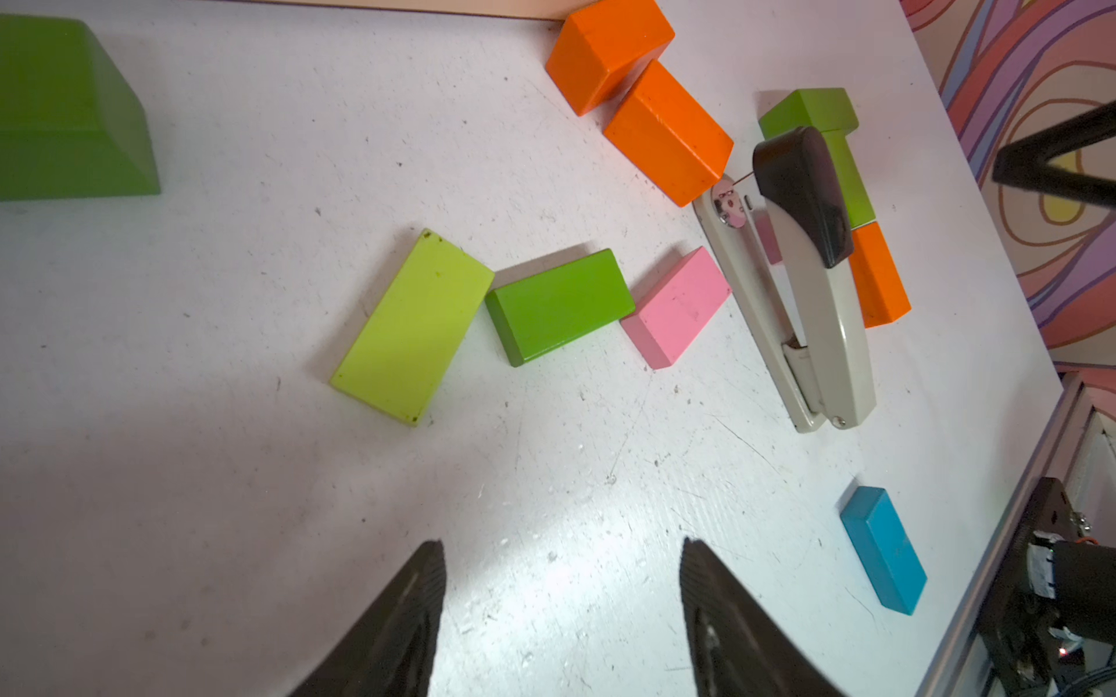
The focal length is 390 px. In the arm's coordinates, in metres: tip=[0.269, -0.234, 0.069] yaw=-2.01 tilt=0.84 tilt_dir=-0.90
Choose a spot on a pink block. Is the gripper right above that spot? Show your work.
Pink block: at (683, 301)
Where the gripper would land: (492, 526)
Gap right in the image ≈ 0.085 m
Gap up in the image ≈ 0.091 m
Image right, in the arm's axes = (cos(yaw), sin(yaw)) = (cos(-2.01), sin(-2.01)) = (-0.425, -0.905)
Image up, in the arm's axes = (-sin(yaw), cos(yaw)) = (0.905, -0.425)
Move = gap right × image right + gap up × image up = 0.085 × (-0.425, -0.905) + 0.091 × (0.905, -0.425) = (0.046, -0.116) m
New position = tip + move = (0.269, -0.234) + (0.046, -0.116) = (0.315, -0.350) m
Distance to move = √(0.046² + (-0.116)²) = 0.125 m
Lined up (within 0.02 m)? 0.125 ≥ 0.02, so no
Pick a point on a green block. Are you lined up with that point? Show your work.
Green block: at (393, 366)
Where the gripper would land: (492, 526)
Gap right in the image ≈ -0.040 m
Gap up in the image ≈ 0.051 m
Image right, in the arm's axes = (cos(yaw), sin(yaw)) = (cos(-2.01), sin(-2.01)) = (-0.425, -0.905)
Image up, in the arm's axes = (-sin(yaw), cos(yaw)) = (0.905, -0.425)
Move = gap right × image right + gap up × image up = -0.040 × (-0.425, -0.905) + 0.051 × (0.905, -0.425) = (0.063, 0.015) m
New position = tip + move = (0.269, -0.234) + (0.063, 0.015) = (0.332, -0.219) m
Distance to move = √(0.063² + 0.015²) = 0.065 m
Lined up (within 0.02 m)? 0.065 ≥ 0.02, so no
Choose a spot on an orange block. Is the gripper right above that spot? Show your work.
Orange block: at (664, 132)
Where the gripper would land: (492, 526)
Gap right in the image ≈ 0.069 m
Gap up in the image ≈ 0.165 m
Image right, in the arm's axes = (cos(yaw), sin(yaw)) = (cos(-2.01), sin(-2.01)) = (-0.425, -0.905)
Image up, in the arm's axes = (-sin(yaw), cos(yaw)) = (0.905, -0.425)
Move = gap right × image right + gap up × image up = 0.069 × (-0.425, -0.905) + 0.165 × (0.905, -0.425) = (0.120, -0.133) m
New position = tip + move = (0.269, -0.234) + (0.120, -0.133) = (0.389, -0.367) m
Distance to move = √(0.120² + (-0.133)²) = 0.179 m
Lined up (within 0.02 m)? 0.179 ≥ 0.02, so no
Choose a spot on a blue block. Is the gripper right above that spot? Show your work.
Blue block: at (869, 516)
Where the gripper would land: (492, 526)
Gap right in the image ≈ 0.213 m
Gap up in the image ≈ -0.008 m (as if seen from straight overhead; perspective puts the point's pixel above the landing spot)
Image right, in the arm's axes = (cos(yaw), sin(yaw)) = (cos(-2.01), sin(-2.01)) = (-0.425, -0.905)
Image up, in the arm's axes = (-sin(yaw), cos(yaw)) = (0.905, -0.425)
Move = gap right × image right + gap up × image up = 0.213 × (-0.425, -0.905) + (-0.008) × (0.905, -0.425) = (-0.098, -0.189) m
New position = tip + move = (0.269, -0.234) + (-0.098, -0.189) = (0.171, -0.423) m
Distance to move = √((-0.098)² + (-0.189)²) = 0.213 m
Lined up (within 0.02 m)? 0.213 ≥ 0.02, so no
